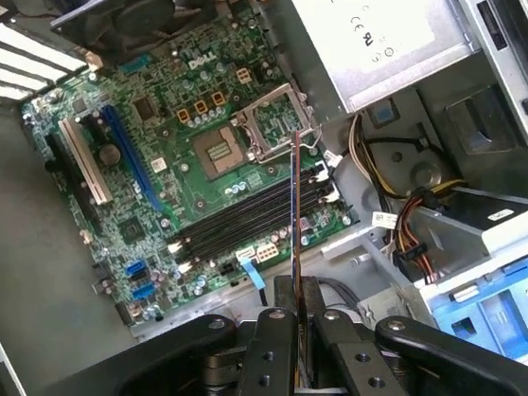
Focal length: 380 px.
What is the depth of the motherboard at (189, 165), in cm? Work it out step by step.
Real span ≈ 24.8 cm
Edges: (74, 215), (311, 114)
Apparent span = sqrt((311 - 74)^2 + (215 - 114)^2) = 258 px
Depth = focal length * real span / apparent span = 380 * 24.8 / 258 = 36.5 cm
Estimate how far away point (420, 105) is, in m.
0.355
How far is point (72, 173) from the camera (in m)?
0.355
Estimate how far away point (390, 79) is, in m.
0.206
